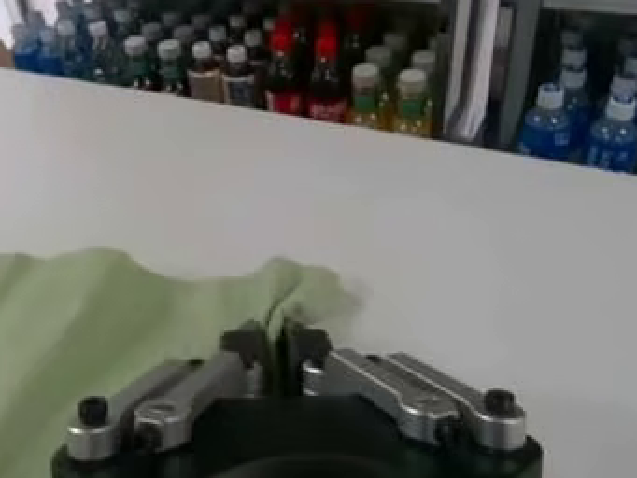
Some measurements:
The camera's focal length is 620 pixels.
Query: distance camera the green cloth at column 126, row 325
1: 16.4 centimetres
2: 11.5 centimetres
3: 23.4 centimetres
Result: 3: 23.4 centimetres
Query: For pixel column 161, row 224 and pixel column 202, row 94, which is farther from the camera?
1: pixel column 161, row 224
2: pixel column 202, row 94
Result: 2: pixel column 202, row 94
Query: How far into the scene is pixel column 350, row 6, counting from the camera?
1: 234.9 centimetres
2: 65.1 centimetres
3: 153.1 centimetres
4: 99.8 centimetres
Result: 4: 99.8 centimetres
